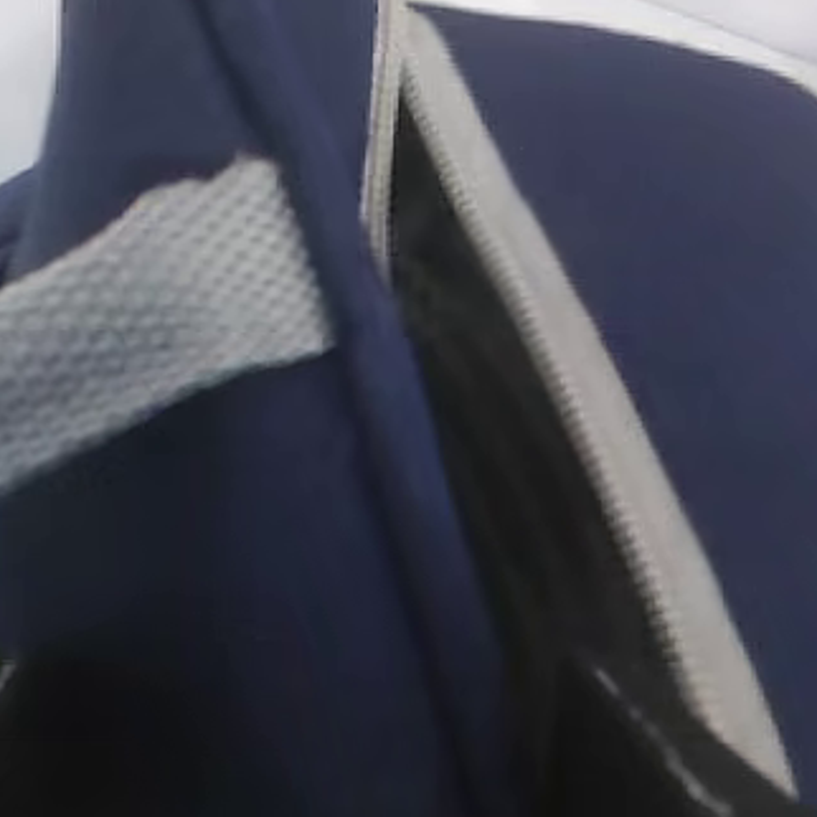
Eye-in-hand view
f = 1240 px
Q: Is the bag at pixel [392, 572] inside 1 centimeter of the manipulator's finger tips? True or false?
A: false
